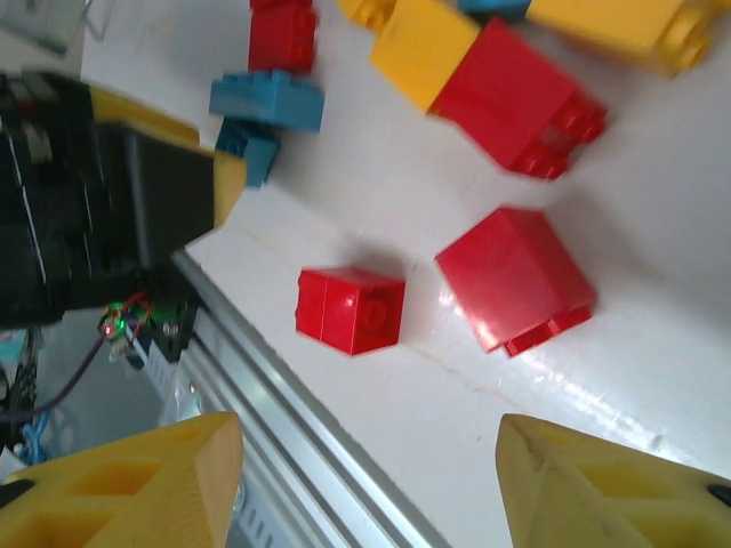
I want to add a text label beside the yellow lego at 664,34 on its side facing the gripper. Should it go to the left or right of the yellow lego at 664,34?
left
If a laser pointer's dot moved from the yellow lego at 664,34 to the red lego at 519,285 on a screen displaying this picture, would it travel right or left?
left
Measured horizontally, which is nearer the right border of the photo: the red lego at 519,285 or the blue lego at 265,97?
the red lego
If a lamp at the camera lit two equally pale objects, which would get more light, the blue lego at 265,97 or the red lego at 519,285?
the red lego
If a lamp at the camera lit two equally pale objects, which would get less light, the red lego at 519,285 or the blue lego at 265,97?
the blue lego
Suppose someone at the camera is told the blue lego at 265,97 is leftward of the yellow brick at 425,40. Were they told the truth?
yes
